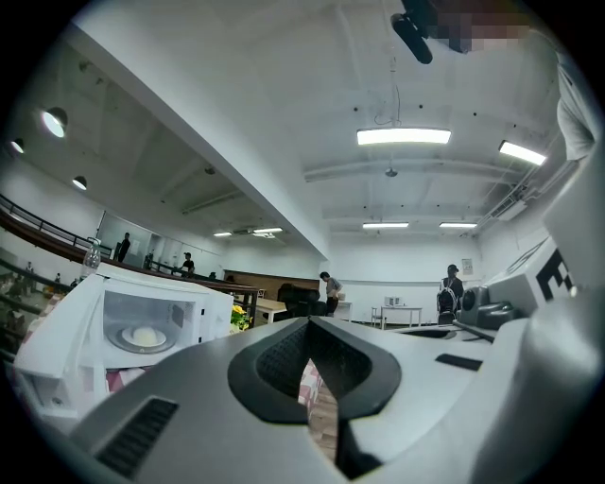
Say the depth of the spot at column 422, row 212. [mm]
About 3440 millimetres.
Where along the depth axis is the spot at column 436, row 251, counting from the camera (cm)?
Estimated at 389.1 centimetres.
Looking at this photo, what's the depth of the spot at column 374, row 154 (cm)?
The spot at column 374, row 154 sits about 228.1 centimetres away.
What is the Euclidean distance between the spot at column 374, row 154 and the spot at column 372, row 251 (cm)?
About 320.1 centimetres apart.
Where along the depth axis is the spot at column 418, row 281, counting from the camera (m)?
It's about 3.885 metres away.
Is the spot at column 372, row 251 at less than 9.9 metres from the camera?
Yes
